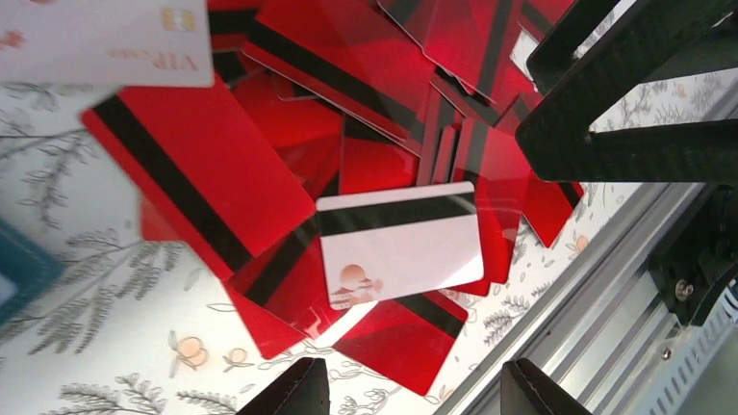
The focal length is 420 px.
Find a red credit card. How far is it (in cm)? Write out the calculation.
Location: (178, 135)
Opposite edges: (141, 88), (265, 250)
Size in pixels = √((265 − 141)² + (250 − 88)²) = 204 px
Real size ≈ 8.3 cm
Distance from the camera = focal length × real size ÷ size in pixels = 420 × 8.3 ÷ 204 = 17.1 cm
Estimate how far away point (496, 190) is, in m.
0.241
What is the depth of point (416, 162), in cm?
22.1
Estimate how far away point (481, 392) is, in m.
0.249
